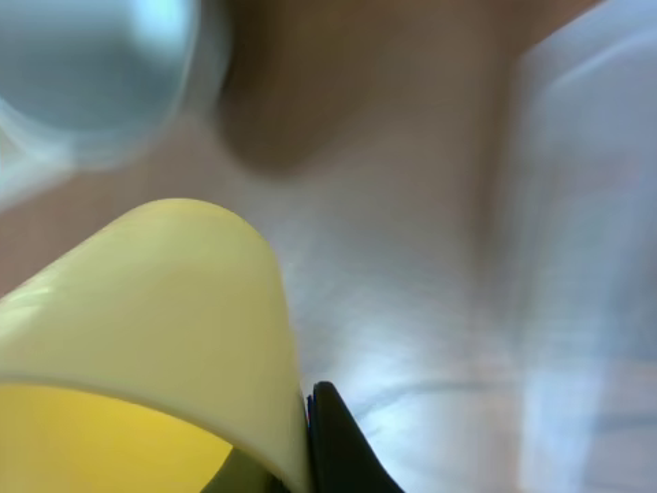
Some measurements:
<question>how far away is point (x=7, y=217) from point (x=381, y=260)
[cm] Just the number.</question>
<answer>19.8</answer>
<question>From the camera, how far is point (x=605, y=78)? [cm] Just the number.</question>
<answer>19.4</answer>
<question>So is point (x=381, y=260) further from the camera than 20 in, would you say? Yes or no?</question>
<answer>no</answer>
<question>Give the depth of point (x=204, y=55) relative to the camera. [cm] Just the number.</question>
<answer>19.5</answer>
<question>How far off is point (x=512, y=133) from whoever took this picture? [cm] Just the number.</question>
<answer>20.3</answer>
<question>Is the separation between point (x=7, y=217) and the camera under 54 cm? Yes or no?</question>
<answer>yes</answer>
